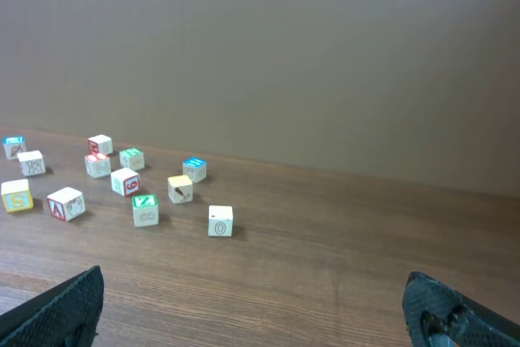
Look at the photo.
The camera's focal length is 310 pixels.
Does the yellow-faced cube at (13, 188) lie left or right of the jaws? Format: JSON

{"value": "left"}

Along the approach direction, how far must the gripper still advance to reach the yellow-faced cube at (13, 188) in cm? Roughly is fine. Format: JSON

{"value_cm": 29}

